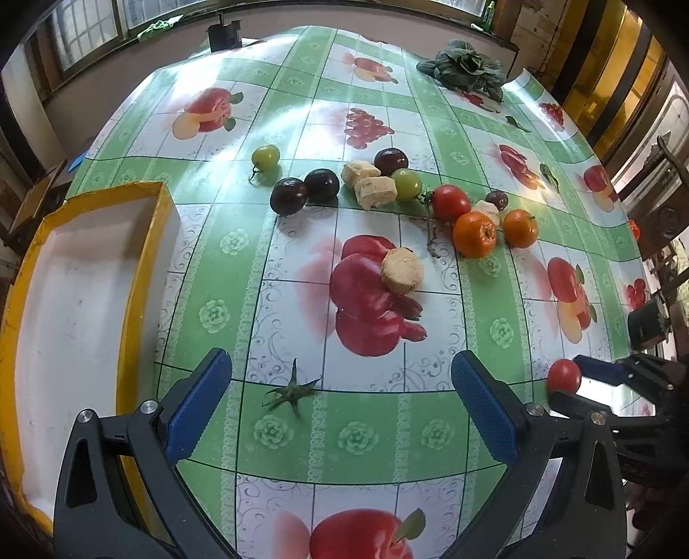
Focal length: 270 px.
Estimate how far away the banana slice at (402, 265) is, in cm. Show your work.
Physical span ≈ 3.2 cm
Opposite edges: (402, 247), (402, 294)
Span in pixels = 294 - 247 = 47 px
Depth = focal length * physical span / span in pixels = 270 * 3.2 / 47 = 18.4 cm
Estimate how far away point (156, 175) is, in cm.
20.9
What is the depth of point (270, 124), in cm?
25.5
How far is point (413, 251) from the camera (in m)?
0.19
